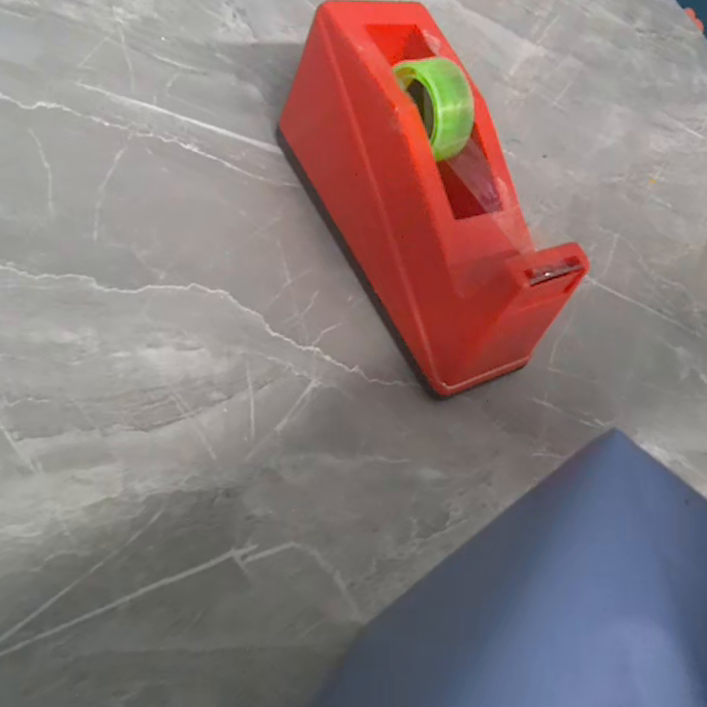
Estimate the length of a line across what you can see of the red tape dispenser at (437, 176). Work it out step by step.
Physical size ≈ 8.1 cm
Opposite edges: (338, 241), (498, 137)
Apparent size = √((498 − 338)² + (241 − 137)²) = 191 px
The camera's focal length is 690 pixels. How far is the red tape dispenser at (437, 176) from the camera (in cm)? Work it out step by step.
Depth = focal length × physical size / apparent size = 690 × 8.1 / 191 = 29.3 cm
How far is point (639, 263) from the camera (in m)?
0.414
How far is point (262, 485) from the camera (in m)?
0.255
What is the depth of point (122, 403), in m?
0.248
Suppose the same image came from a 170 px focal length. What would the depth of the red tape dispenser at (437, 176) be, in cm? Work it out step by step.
Depth = focal length × physical size / apparent size = 170 × 8.1 / 191 = 7.2 cm
